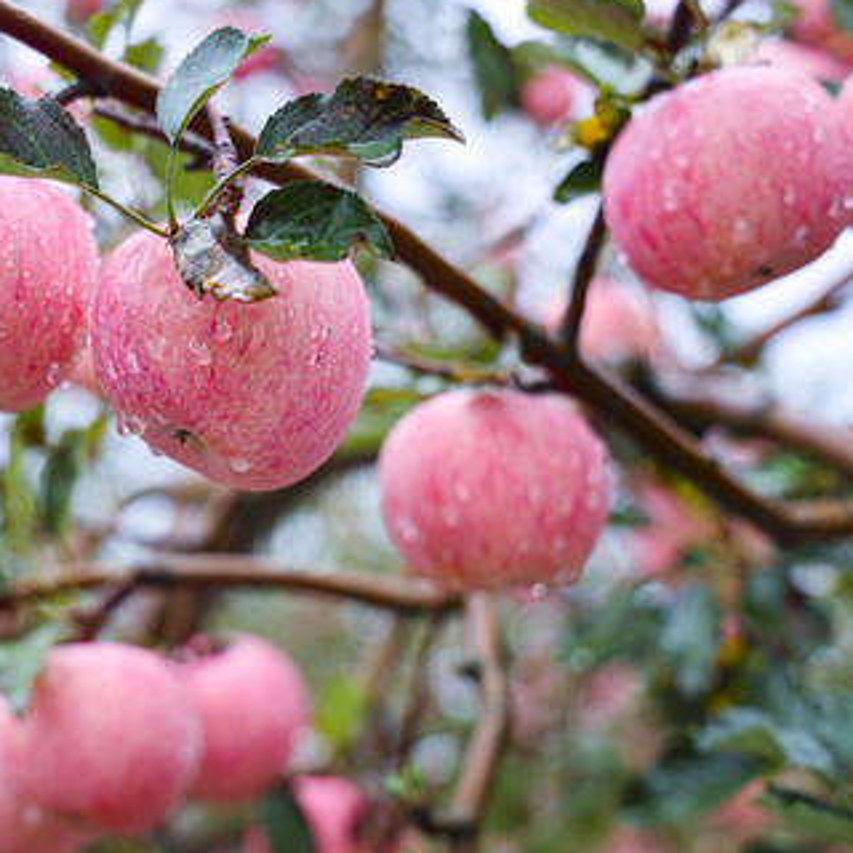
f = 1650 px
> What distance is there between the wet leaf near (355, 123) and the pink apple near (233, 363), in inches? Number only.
2.9
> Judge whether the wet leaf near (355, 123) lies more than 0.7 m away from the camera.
no
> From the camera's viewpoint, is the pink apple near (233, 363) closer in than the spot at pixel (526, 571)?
yes
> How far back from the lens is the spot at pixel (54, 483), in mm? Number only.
822
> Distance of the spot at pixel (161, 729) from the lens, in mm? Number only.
720
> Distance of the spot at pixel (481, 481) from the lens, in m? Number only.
0.590
